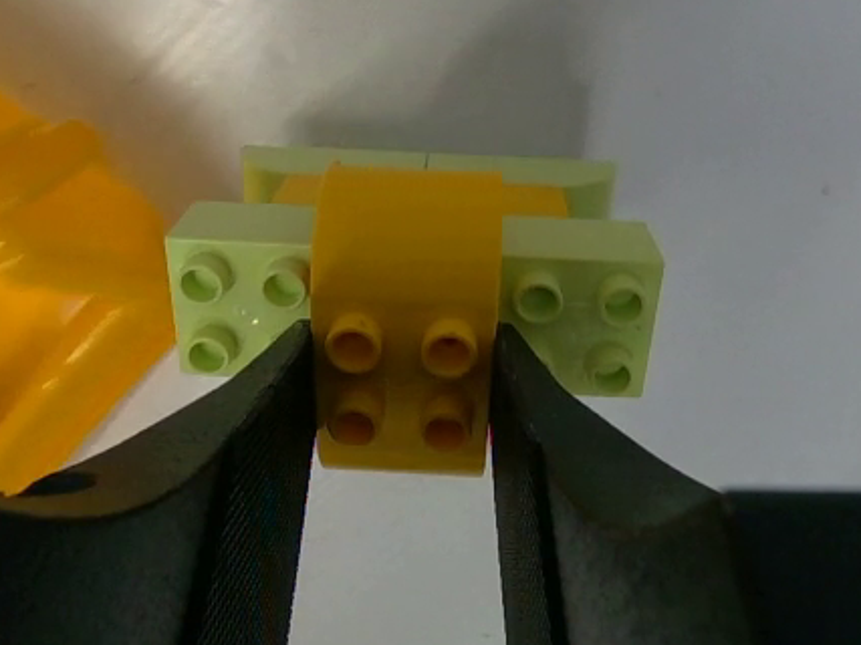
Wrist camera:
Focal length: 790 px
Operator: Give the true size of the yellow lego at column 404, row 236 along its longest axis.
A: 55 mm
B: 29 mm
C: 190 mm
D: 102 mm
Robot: A: 55 mm
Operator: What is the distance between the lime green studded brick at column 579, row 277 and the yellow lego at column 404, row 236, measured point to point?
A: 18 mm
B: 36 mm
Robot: B: 36 mm
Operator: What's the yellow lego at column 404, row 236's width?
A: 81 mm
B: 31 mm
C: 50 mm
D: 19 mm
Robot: B: 31 mm
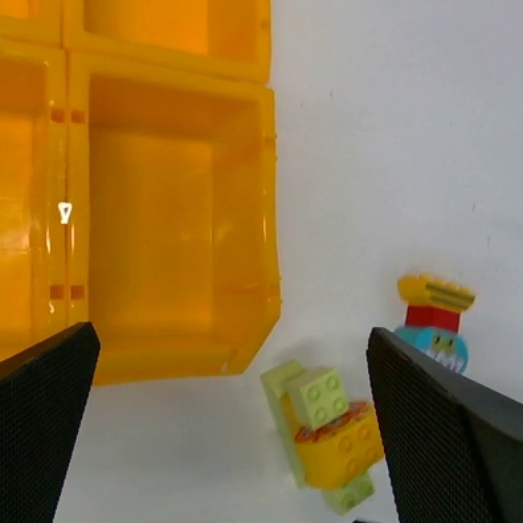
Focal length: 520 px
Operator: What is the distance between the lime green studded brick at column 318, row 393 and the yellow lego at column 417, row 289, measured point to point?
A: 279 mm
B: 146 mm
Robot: B: 146 mm
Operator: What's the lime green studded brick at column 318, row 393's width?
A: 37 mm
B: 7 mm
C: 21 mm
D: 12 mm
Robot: A: 37 mm
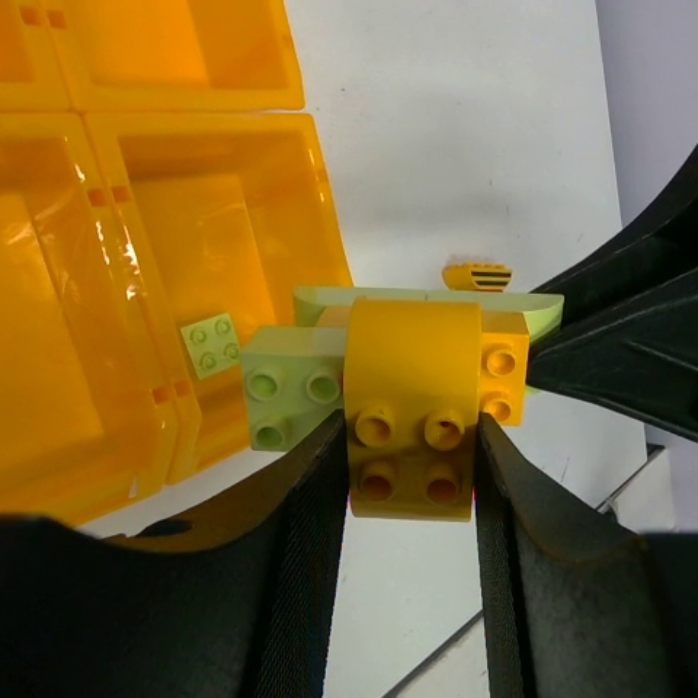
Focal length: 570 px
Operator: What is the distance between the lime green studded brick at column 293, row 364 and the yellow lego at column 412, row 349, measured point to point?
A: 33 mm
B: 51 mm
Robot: A: 33 mm
